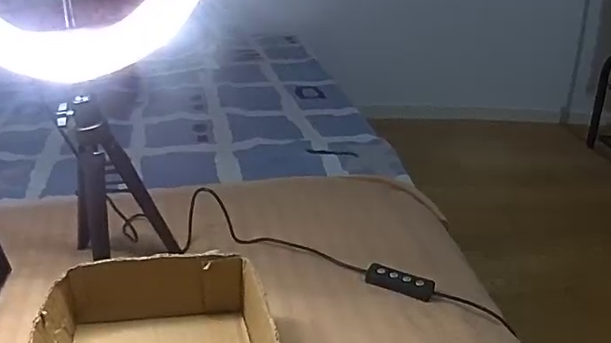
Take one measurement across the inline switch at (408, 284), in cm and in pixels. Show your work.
Actual size ~ 7.4 cm
Endpoints: (364, 271), (435, 293)
Size in the image = sqrt((435 - 364)**2 + (293 - 271)**2) = 74 px
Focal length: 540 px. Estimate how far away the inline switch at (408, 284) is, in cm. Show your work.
Distance from the camera = focal length * actual size / size in the image = 540 * 7.4 / 74 = 54.0 cm
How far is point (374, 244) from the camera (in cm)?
58.7
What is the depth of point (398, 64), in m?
1.724
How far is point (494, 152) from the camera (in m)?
1.607
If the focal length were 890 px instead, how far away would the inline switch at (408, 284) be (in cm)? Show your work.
Distance from the camera = focal length * actual size / size in the image = 890 * 7.4 / 74 = 89.0 cm
